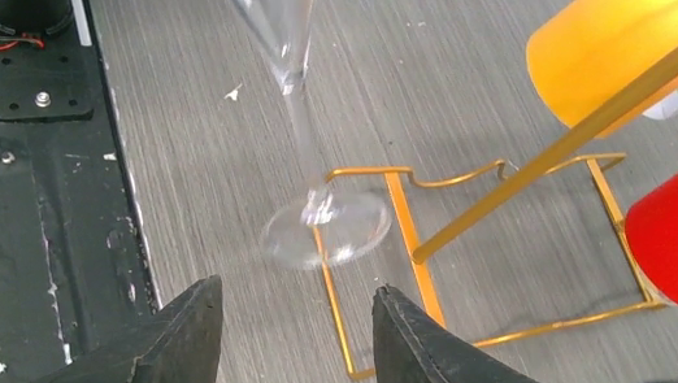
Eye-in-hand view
Input: Could you estimate how far the surface at (660, 300) is from the camera (cm)?
Output: 56.9
Input: Which lies at a shorter distance from the camera: the surface at (416, 59) or the surface at (492, 299)?
Output: surface at (492, 299)
Input: At what distance from the camera does the surface at (494, 37) appear (cm)?
Output: 66.6
